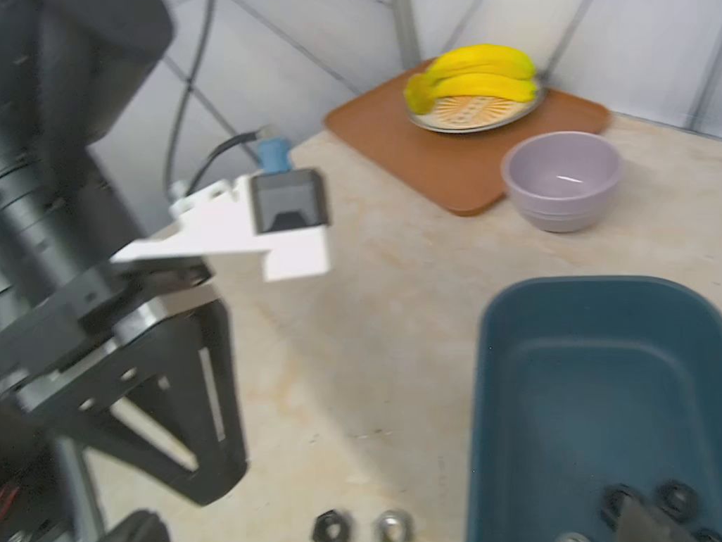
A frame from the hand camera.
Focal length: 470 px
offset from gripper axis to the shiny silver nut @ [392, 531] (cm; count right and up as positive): (-0.4, -21.9)
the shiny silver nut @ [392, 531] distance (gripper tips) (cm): 26.4
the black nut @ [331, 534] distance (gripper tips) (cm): 27.7
